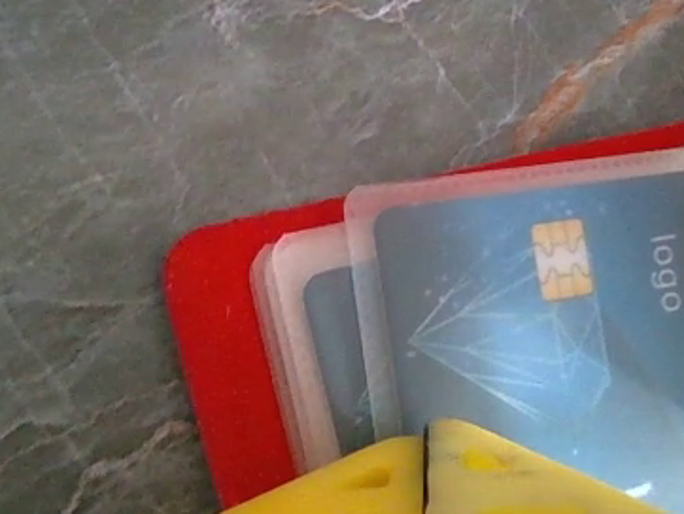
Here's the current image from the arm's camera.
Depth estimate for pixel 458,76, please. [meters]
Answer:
The camera is 0.116 m from pixel 458,76.
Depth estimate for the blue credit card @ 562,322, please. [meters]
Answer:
The camera is 0.104 m from the blue credit card @ 562,322.
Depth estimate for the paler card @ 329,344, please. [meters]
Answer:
The camera is 0.098 m from the paler card @ 329,344.
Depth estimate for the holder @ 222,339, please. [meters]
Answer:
The camera is 0.098 m from the holder @ 222,339.
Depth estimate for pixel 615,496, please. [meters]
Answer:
The camera is 0.071 m from pixel 615,496.
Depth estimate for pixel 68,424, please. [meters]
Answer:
The camera is 0.096 m from pixel 68,424.
